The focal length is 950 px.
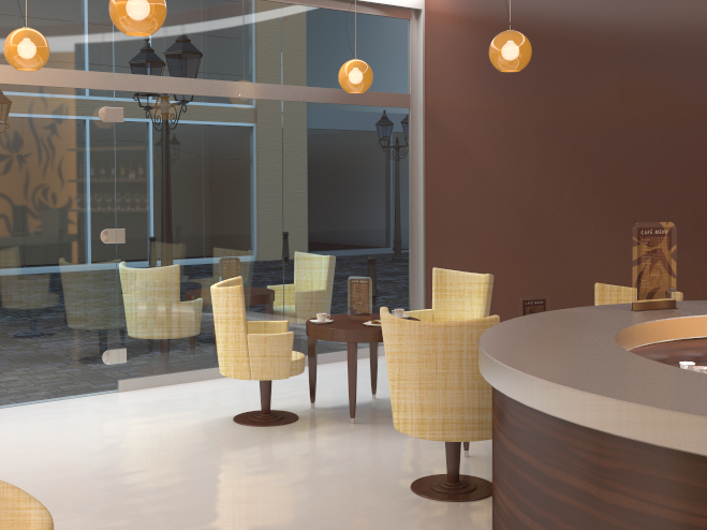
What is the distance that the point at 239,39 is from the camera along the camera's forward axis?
8420mm

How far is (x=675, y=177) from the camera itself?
7.20 meters

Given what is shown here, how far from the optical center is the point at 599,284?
6615mm

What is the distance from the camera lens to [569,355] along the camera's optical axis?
3311 mm

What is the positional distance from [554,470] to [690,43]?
5005 mm

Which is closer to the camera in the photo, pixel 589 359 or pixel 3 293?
pixel 589 359

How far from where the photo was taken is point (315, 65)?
29.3ft

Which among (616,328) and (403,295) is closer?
(616,328)

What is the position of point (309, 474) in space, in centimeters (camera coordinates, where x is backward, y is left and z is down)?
(-566, 26, 123)

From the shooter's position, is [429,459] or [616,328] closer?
[616,328]

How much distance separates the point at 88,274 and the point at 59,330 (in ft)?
1.66

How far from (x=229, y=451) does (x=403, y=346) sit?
1.70 m

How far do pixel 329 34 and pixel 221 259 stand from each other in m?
2.41

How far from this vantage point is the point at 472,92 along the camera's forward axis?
9099 mm

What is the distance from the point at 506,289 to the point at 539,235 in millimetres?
657

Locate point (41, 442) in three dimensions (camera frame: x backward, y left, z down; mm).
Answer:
(-6394, 2082, 1181)

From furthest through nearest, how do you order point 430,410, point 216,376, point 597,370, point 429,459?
point 216,376, point 429,459, point 430,410, point 597,370

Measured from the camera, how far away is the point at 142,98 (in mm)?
7903

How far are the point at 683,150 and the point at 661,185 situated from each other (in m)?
0.34

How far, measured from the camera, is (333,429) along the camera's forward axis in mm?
6706

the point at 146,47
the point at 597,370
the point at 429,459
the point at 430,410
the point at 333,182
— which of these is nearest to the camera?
the point at 597,370

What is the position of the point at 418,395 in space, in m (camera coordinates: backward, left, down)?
(-5.07, -0.35, 0.69)

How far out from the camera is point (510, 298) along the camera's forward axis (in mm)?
8853
